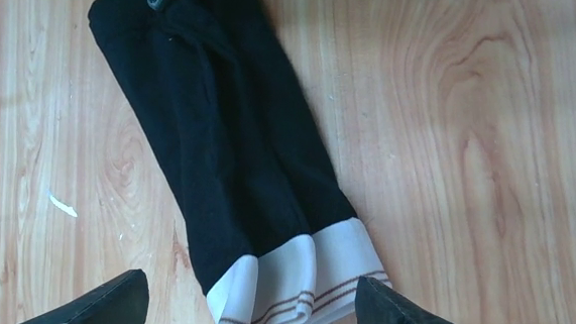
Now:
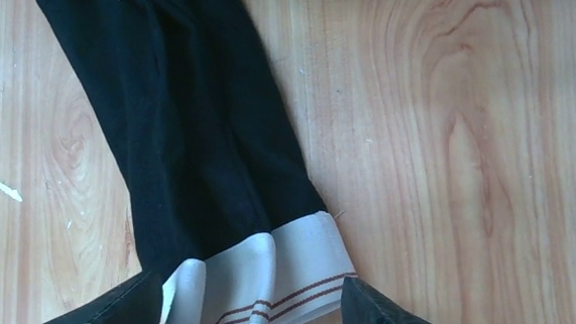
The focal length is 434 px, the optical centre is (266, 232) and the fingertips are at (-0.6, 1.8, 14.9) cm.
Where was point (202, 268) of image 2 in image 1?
[256, 263]
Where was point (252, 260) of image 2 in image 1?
[296, 258]
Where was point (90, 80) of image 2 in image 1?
[143, 109]
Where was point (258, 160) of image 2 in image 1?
[296, 175]
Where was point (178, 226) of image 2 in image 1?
[232, 228]
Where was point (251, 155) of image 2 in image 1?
[290, 171]
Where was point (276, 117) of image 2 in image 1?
[310, 137]
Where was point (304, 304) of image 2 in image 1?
[340, 298]
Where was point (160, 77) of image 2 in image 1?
[210, 105]
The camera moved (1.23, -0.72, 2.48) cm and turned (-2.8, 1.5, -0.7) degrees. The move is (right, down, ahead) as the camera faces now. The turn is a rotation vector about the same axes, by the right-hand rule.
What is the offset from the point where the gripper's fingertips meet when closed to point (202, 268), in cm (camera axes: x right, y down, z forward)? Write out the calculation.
Match in image 1: (256, 263)
Lens distortion: small
Corrected for the turn = (256, 263) rotated by (2.8, -1.5, 0.7) degrees = (244, 242)
Shift in x = 244 - 202 = 42 px
Pixels from centre = 244 - 266 = -22 px
Depth = (focal length × move right - pixels from centre × move ahead) / shift = (434 × 1.23 - (-22) × 2.48) / 42 = (533.82 - (-54.56)) / 42 = 588.38 / 42 = 14.0 cm
Right of the camera = (x - centre x) × depth / focal length = (202 - 266) × 14.0 / 434 = -2.1 cm
Down from the camera = (y - centre y) × depth / focal length = (268 - 232) × 14.0 / 434 = 1.2 cm
Offset = (right, down, depth) - fingertips = (-2.1, 1.2, 14.0) - (-0.6, 1.8, 14.9) = (-1.5, -0.6, -0.9) cm
Would closing now pinch that exact spot? maybe
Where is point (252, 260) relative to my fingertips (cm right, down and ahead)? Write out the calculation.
Match in image 1: (296, 258)
Lens distortion: small
Corrected for the turn = (296, 258) rotated by (2.8, -1.5, 0.7) degrees = (284, 237)
Shift in x = 284 - 252 = 32 px
Pixels from centre = 284 - 266 = 18 px
Depth = (focal length × move right - pixels from centre × move ahead) / shift = (434 × 1.23 - 18 × 2.48) / 32 = (533.82 - 44.64) / 32 = 489.18 / 32 = 15.3 cm
Right of the camera = (x - centre x) × depth / focal length = (252 - 266) × 15.3 / 434 = -0.5 cm
Down from the camera = (y - centre y) × depth / focal length = (260 - 232) × 15.3 / 434 = 1.0 cm
Offset = (right, down, depth) - fingertips = (-0.5, 1.0, 15.3) - (-0.6, 1.8, 14.9) = (0.1, -0.8, 0.4) cm
Would closing now pinch that exact spot? maybe
